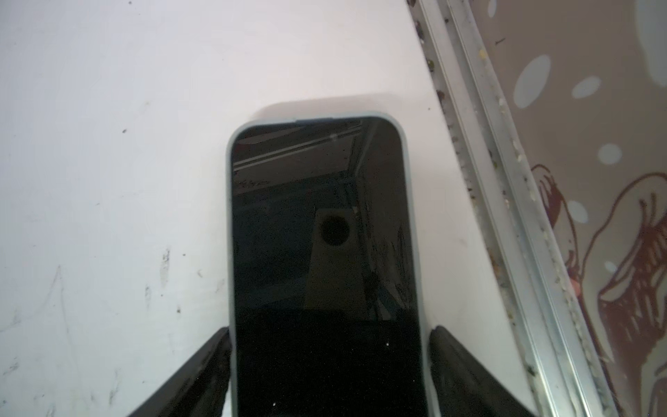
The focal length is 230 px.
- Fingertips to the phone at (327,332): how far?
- 0.9 cm
